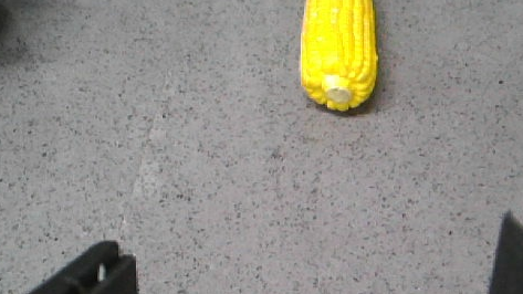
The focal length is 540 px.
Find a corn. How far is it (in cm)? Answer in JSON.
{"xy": [340, 56], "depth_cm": 34.0}
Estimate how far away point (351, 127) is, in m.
0.360
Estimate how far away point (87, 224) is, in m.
0.313
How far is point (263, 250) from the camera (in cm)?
30.2
